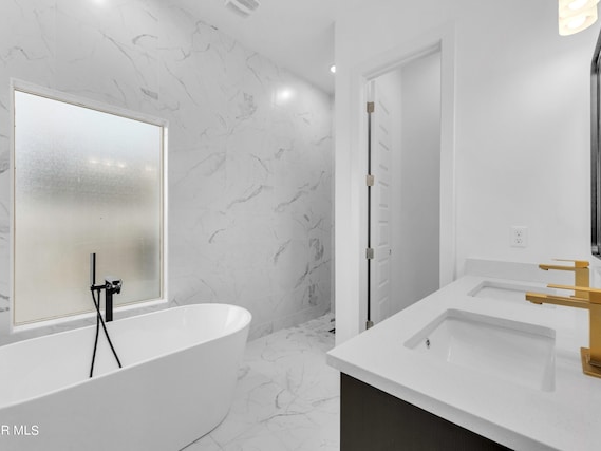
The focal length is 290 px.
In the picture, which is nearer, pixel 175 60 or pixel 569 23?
pixel 569 23

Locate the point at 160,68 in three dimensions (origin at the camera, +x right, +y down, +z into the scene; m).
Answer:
(-1.02, -1.14, 2.12)

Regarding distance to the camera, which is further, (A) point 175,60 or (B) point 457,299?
(A) point 175,60

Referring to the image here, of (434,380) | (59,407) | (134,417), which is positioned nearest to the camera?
(434,380)

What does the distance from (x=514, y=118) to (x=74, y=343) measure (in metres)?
2.63

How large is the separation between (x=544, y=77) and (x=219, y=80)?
222cm

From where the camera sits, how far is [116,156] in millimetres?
1999

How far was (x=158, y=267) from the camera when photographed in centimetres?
221

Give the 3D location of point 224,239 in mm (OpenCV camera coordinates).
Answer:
(-659, 119, 2542)

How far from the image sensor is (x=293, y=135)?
10.4ft

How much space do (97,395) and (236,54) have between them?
2.62 m

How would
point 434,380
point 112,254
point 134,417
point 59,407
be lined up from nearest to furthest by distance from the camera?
point 434,380 → point 59,407 → point 134,417 → point 112,254

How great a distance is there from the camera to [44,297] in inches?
68.1

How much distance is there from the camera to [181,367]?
1410 millimetres

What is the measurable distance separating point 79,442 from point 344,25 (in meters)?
2.87

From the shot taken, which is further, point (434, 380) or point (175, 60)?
point (175, 60)

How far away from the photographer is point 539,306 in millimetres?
1023

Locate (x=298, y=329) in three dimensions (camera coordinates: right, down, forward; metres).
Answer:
(-0.02, 1.09, 3.08)

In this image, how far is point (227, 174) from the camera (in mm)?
2547

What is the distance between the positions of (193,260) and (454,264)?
6.10 ft

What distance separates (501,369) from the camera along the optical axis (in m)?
0.83

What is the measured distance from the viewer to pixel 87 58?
71.1 inches

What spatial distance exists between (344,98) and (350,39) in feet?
1.44
